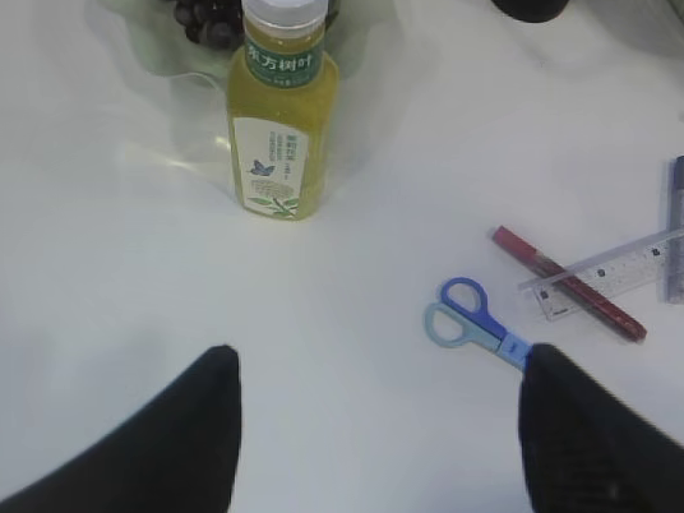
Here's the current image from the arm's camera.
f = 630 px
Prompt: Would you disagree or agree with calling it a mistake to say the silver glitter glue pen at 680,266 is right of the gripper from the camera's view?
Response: Disagree.

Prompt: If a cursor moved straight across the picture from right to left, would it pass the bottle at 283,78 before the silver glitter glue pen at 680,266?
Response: No.

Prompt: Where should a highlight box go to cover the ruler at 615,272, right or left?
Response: Right.

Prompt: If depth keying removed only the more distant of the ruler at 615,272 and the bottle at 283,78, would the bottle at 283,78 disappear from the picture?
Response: No.

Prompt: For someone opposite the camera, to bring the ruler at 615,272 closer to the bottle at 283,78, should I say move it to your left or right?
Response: Right.

